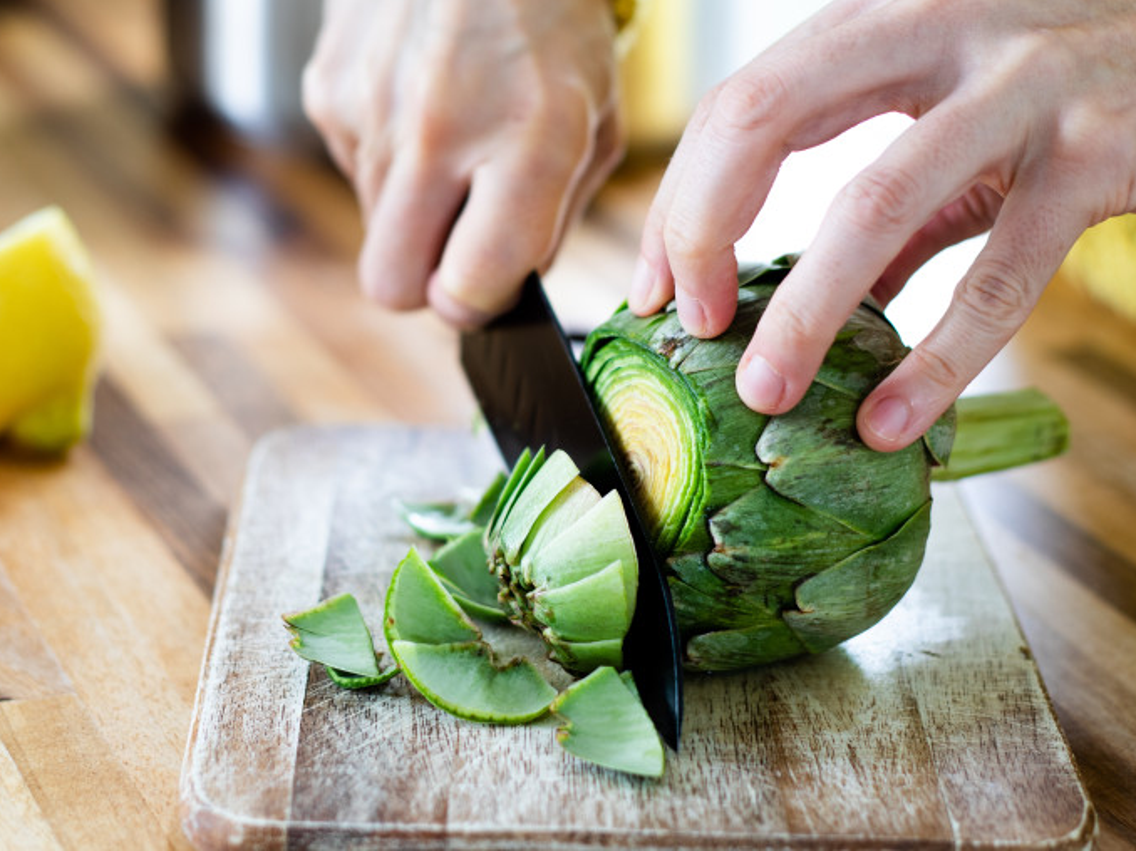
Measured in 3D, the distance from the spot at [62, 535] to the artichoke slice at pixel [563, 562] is 17.4 centimetres.
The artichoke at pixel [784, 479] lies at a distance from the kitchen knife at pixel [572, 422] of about 6.6 centimetres.
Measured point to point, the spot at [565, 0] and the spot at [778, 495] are 18.6 centimetres apart.
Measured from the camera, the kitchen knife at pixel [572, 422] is 69.6 centimetres away.
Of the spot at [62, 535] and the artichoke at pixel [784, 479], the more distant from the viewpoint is the spot at [62, 535].
